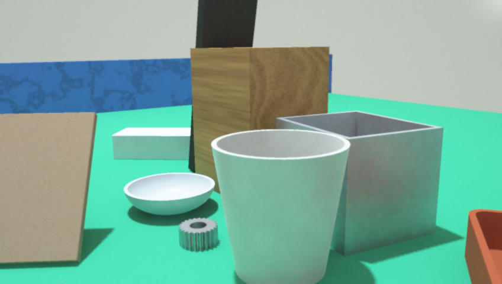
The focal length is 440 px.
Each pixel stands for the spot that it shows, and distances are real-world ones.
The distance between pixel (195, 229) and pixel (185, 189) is 11.5 cm.
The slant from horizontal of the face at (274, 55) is 90 deg.
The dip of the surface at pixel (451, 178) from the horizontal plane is 0 deg.
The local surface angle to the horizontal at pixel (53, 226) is 53 deg.
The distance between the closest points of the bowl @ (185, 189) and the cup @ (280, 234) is 7.2 cm.
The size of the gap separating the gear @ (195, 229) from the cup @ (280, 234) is 2.4 cm.
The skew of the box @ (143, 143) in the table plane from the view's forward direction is 85 deg.
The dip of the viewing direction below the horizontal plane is 12 deg.
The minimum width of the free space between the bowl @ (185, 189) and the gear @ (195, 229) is 2.8 cm.
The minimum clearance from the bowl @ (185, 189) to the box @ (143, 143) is 13.4 cm.
